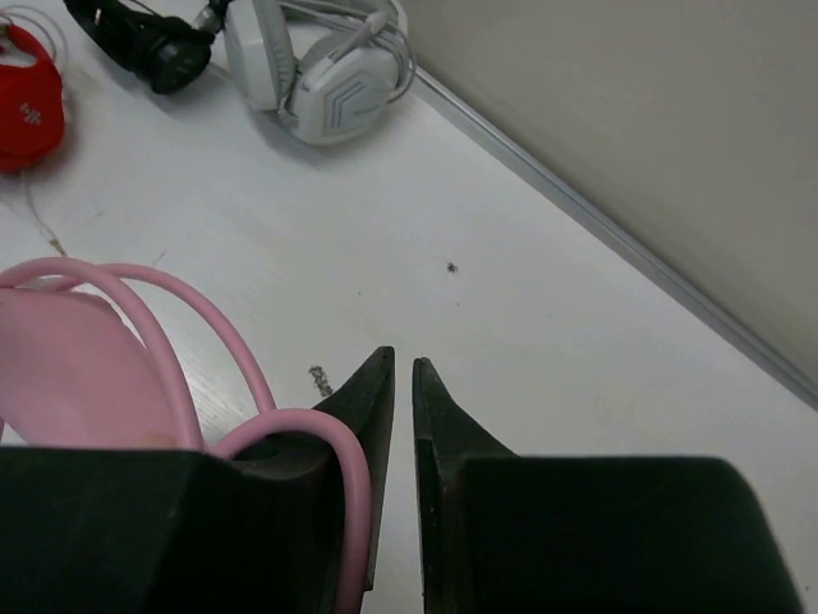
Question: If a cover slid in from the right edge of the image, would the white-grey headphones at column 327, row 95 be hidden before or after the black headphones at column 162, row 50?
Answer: Before.

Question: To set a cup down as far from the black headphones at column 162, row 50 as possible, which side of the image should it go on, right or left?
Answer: Right.

